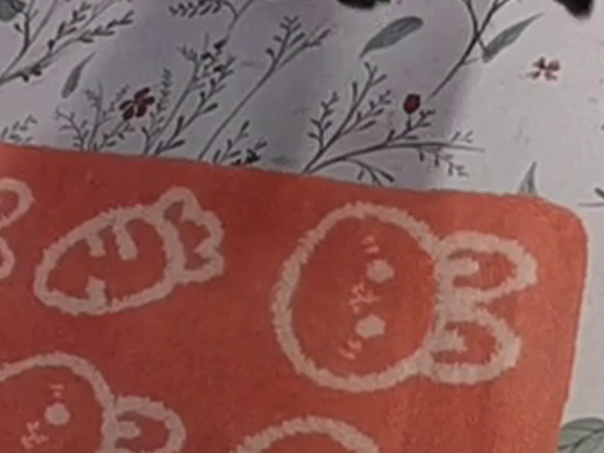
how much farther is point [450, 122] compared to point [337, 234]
3.3 cm

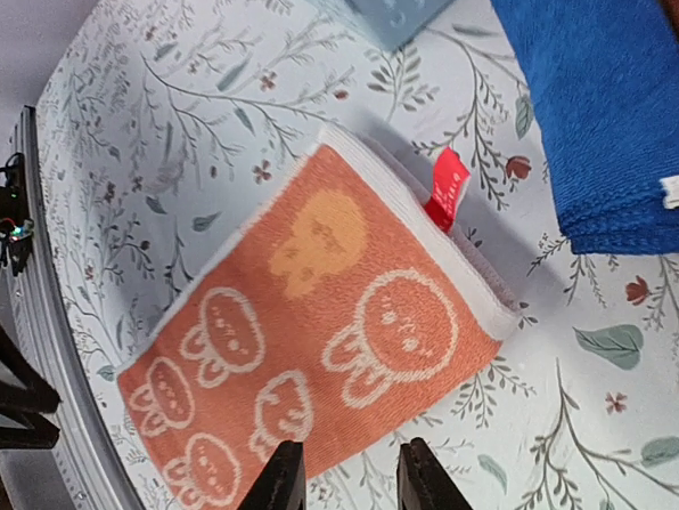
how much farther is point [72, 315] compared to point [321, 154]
13.7 cm

